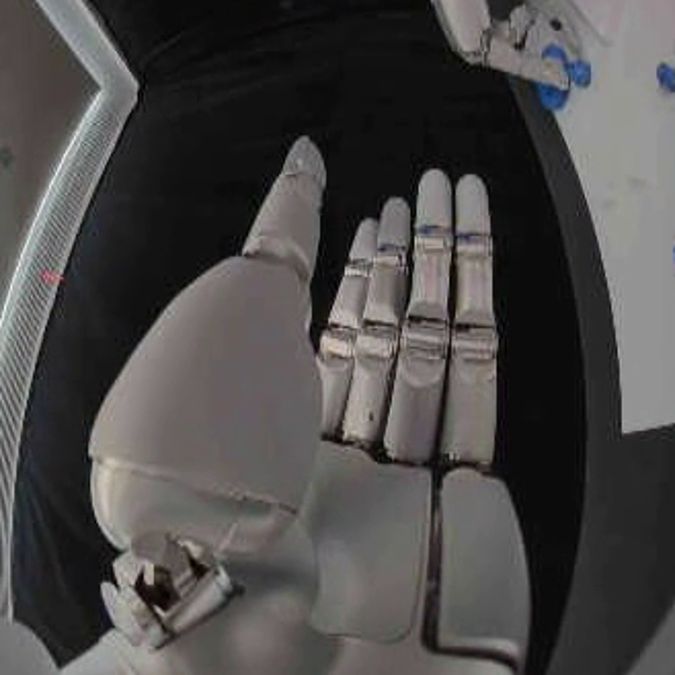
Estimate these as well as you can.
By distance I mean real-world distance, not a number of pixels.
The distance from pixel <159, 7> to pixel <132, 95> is 19.9 inches.
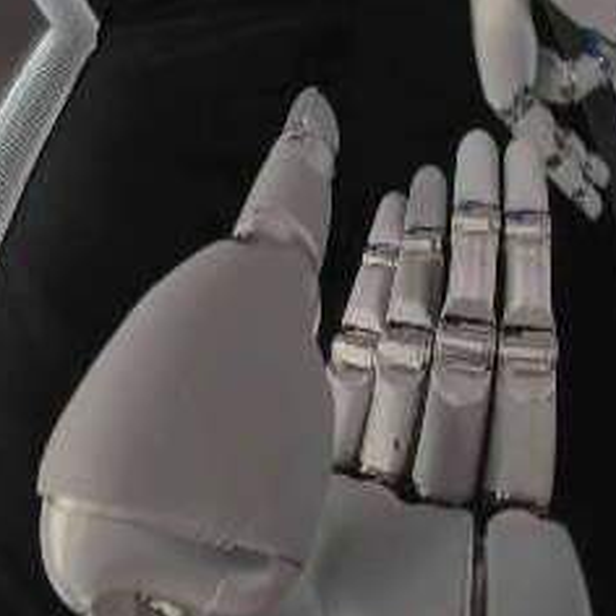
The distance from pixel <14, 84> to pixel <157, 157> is 40.4 inches.
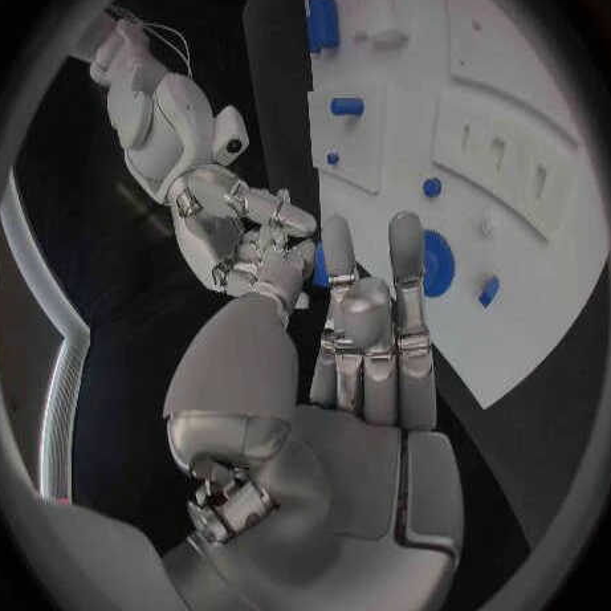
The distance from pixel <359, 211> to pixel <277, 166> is 13.9 inches.
